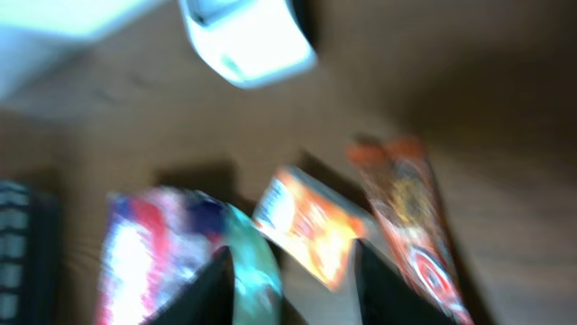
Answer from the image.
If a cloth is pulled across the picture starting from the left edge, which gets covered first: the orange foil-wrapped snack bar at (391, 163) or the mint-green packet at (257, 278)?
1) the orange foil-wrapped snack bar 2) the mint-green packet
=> 2) the mint-green packet
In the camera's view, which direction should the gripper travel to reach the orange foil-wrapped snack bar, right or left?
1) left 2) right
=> 2) right
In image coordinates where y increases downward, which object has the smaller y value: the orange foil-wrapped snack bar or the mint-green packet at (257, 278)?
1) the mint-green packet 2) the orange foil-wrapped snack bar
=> 2) the orange foil-wrapped snack bar
